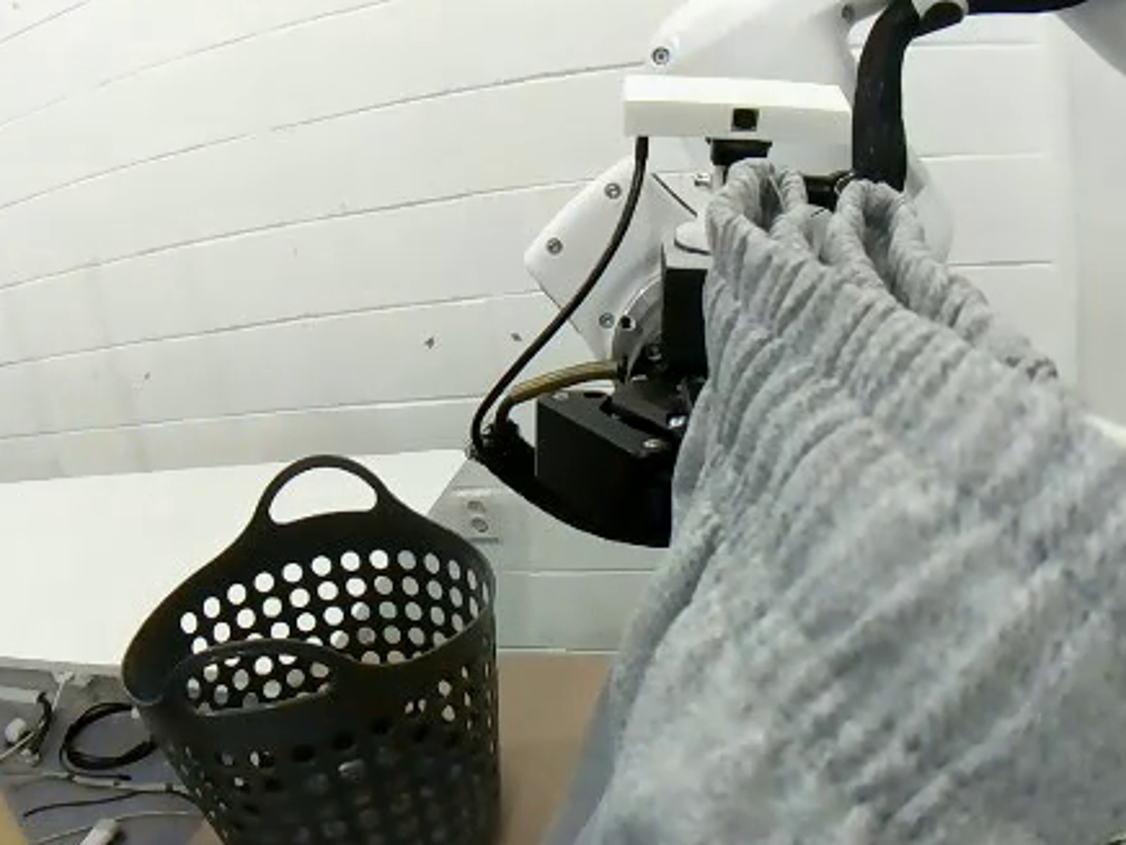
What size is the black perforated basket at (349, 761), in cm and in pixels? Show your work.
Real size ≈ 28.0 cm
Edge pixels: (200, 568), (495, 836)
Size in the image = √((495 − 200)² + (836 − 568)²) = 399 px
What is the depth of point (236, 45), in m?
1.637
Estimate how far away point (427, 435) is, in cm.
184.9
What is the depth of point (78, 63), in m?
1.709
